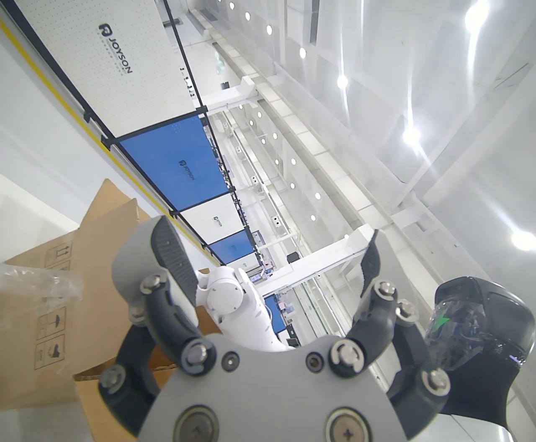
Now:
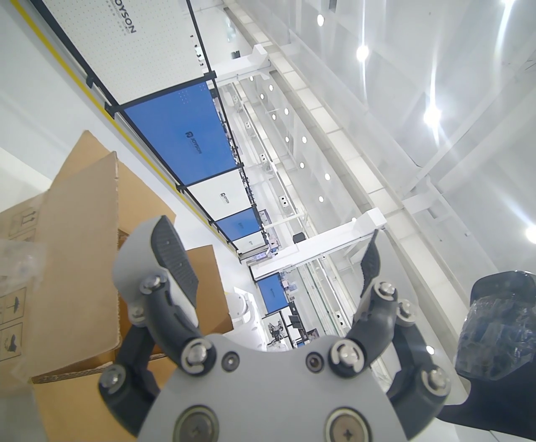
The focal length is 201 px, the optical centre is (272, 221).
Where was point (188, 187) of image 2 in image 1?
[181, 212]
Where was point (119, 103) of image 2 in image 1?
[116, 136]
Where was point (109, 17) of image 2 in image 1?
[106, 59]
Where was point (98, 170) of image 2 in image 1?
[120, 213]
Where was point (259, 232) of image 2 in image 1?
[253, 254]
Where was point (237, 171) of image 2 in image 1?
[229, 195]
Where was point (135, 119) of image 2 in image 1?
[130, 150]
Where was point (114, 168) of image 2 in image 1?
[135, 211]
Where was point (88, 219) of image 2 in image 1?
[115, 252]
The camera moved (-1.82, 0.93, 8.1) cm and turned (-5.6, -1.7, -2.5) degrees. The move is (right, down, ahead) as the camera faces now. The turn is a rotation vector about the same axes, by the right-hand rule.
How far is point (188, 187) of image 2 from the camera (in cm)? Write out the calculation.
In image 1: (181, 212)
Lens distortion: small
Without the rotation = (181, 212) rotated by (5.6, 1.7, 2.5) degrees = (188, 189)
Parallax in y = 189 - 187 = 2 px, too small to triangulate
Depth ≈ 331.5 cm
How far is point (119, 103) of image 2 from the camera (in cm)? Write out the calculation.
In image 1: (116, 136)
Lens distortion: too large to triangulate
Depth ≈ 193.9 cm
